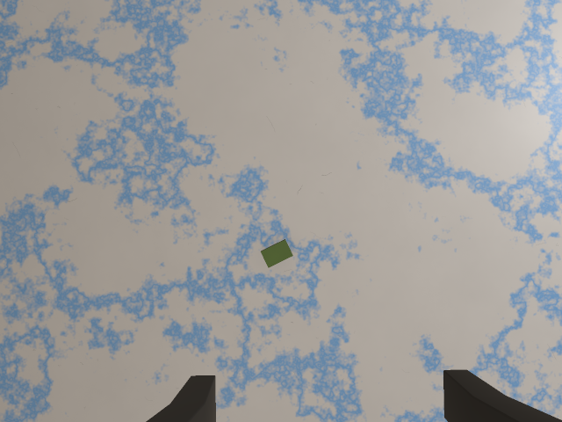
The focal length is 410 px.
How far apart, point to point, are the block located at 277,253 and the spot at pixel 61,357?

26.2 centimetres

Report the point-to-point distance between the spot at pixel 512,169 and the spot at pixel 505,47.

13.8 centimetres

Estimate depth: the block located at 277,253.

43.6 centimetres

i need the depth for the spot at pixel 505,47

45.9 centimetres

What is the direct line distance between the spot at pixel 481,333 and the spot at pixel 509,12?

36.2 centimetres

What's the depth of the spot at pixel 509,12 in this frame?

46.0 centimetres

